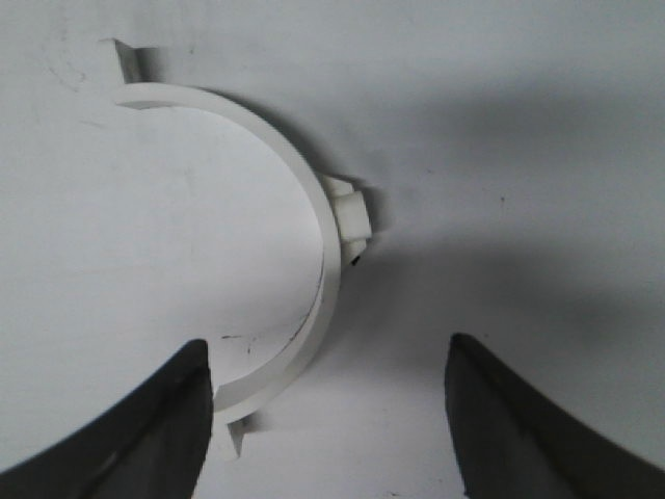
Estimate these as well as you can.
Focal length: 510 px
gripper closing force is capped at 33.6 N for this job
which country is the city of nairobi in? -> kenya
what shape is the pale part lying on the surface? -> it's a thin arc, roughly a half circle, with small tabs sticking out.
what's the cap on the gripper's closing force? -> 33.6 N
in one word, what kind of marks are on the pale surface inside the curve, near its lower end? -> scratches
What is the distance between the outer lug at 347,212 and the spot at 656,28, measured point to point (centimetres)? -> 13.4 cm
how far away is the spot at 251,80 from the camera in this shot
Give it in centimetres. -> 18.8 cm
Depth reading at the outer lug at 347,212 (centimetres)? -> 18.4 cm
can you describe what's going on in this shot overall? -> a pale curved plastic-looking part is lying on a light, slightly marked surface. two dark gripper fingers poke in from the bottom of the frame, and soft shadows fall across the right side.
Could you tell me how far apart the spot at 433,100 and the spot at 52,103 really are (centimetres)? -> 13.9 cm
